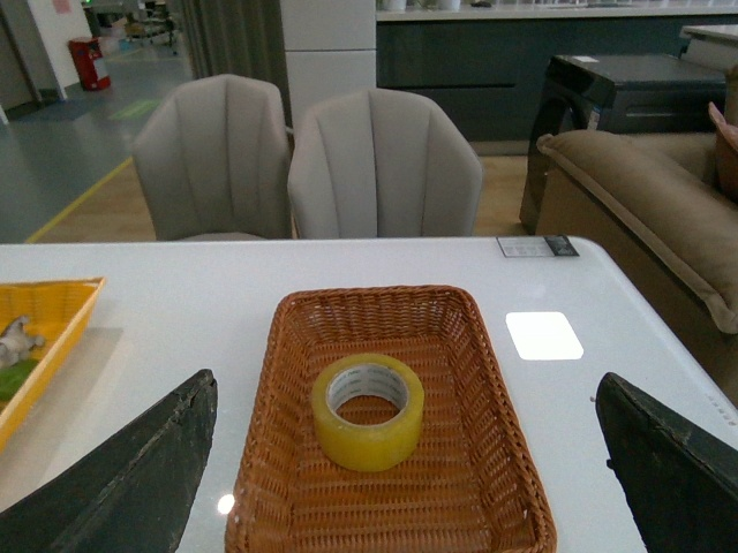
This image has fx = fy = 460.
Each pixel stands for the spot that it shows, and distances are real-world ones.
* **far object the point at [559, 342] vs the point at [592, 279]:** the point at [592, 279]
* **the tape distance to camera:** 492 millimetres
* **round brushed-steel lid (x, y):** not in this picture
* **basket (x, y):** [268, 462]
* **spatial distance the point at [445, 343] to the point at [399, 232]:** 646 millimetres
